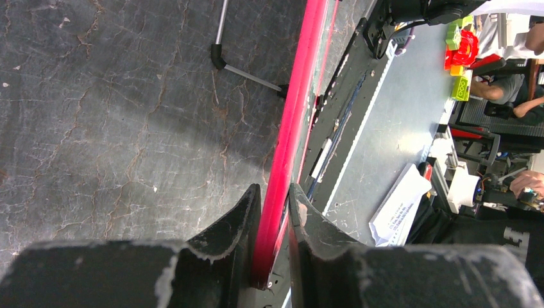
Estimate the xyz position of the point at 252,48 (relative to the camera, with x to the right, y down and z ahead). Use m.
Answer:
(-0.027, -0.122, 0.317)

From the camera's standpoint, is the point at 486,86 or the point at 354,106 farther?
the point at 486,86

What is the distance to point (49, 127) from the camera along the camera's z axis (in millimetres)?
204

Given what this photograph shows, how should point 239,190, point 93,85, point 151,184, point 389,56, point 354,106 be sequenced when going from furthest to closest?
point 389,56 → point 354,106 → point 239,190 → point 151,184 → point 93,85

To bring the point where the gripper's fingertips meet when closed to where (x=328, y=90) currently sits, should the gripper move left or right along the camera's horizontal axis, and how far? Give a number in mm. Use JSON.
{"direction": "right", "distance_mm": 82}

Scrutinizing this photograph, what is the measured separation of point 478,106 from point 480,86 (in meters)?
0.76

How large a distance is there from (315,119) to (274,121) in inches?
3.42

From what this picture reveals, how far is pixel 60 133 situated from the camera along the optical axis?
209mm

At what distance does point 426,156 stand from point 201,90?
2.410ft

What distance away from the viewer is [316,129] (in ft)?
1.40

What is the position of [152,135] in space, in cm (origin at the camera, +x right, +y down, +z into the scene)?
(-11.5, -1.9, 25.7)

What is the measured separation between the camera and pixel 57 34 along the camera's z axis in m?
0.20

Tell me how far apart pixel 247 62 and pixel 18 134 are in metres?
0.21

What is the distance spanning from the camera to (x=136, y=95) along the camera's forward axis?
0.24m

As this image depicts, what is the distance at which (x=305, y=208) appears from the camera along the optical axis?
107mm

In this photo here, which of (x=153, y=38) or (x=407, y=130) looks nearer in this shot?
(x=153, y=38)

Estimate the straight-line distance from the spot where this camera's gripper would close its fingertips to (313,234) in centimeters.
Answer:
6.7

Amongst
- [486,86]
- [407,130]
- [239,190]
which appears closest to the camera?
[239,190]

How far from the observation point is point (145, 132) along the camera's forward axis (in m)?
0.25

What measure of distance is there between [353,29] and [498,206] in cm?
93.2

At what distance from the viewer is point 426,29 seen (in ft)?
2.14

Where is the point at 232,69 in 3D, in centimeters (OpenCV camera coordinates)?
(-4.8, -9.4, 30.3)

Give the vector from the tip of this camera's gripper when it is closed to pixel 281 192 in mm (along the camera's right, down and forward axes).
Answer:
(4, -5, -46)

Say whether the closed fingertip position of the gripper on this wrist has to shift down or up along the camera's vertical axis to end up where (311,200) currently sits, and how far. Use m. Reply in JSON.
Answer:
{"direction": "down", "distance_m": 0.054}

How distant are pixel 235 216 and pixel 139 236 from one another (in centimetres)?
21.0

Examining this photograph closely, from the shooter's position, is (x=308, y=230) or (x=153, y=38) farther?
(x=153, y=38)

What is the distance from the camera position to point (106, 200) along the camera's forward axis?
0.785 ft
